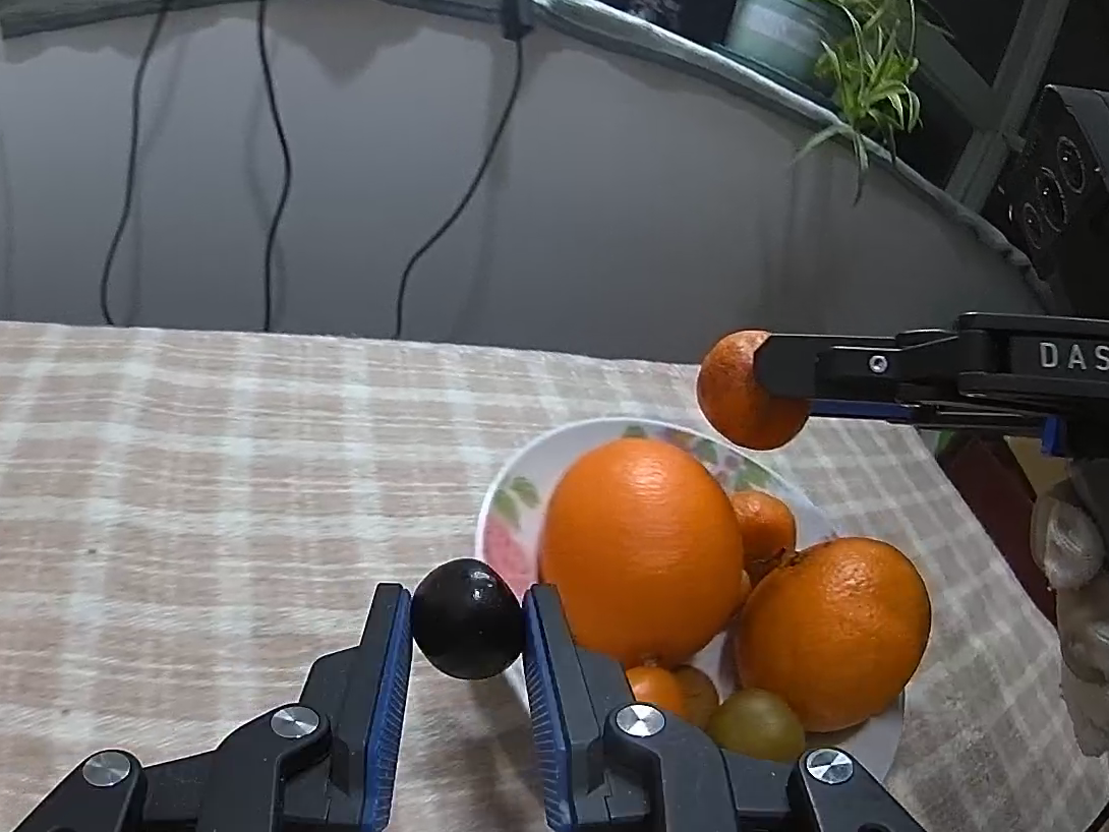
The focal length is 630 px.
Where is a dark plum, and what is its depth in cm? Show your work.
Location: (467, 618)
Edges: (427, 575), (507, 669)
Size in pixels = sqrt((507 - 427)^2 + (669 - 575)^2) = 123 px
Real size: about 2.4 cm
Distance = focal length * real size / size in pixels = 630 * 2.4 / 123 = 12.3 cm
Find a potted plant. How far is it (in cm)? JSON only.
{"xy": [806, 11], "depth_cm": 41.5}
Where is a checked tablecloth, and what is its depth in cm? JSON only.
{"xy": [22, 499], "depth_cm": 18.0}
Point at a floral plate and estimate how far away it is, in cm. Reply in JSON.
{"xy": [516, 499], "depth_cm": 21.2}
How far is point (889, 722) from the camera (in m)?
0.172
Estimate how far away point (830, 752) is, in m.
0.067
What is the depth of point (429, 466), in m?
0.254
